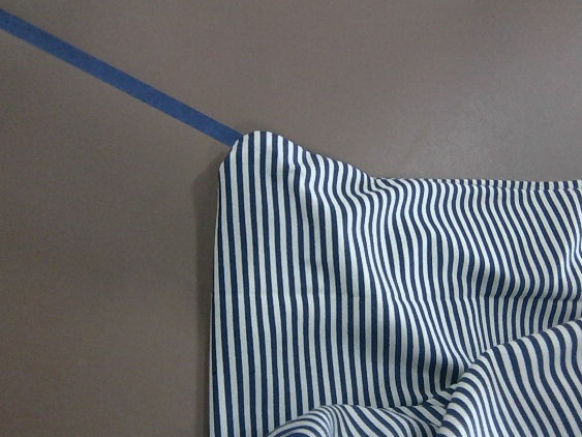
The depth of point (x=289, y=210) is 10 inches.
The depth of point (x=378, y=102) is 12 inches.
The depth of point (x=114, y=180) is 9 inches.
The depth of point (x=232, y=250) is 10 inches.
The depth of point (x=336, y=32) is 12 inches.
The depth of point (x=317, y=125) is 11 inches.
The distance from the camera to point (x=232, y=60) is 11 inches.
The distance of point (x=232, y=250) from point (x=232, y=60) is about 4 inches.
